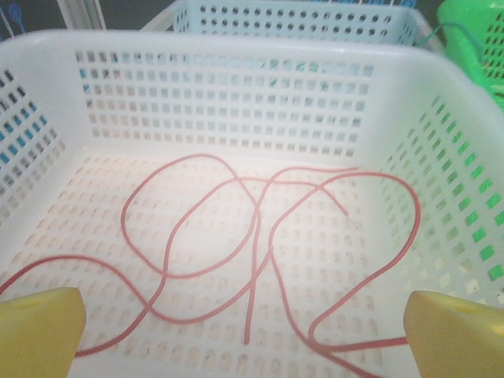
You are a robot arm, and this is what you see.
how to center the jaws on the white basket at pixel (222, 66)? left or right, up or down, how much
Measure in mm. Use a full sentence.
For the TCP to aim directly at the white basket at pixel (222, 66), the required in-plane correction is 19 mm left and 43 mm up.
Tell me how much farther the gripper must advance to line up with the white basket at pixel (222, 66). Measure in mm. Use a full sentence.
The gripper's remaining advance to be level with the white basket at pixel (222, 66) is 217 mm.
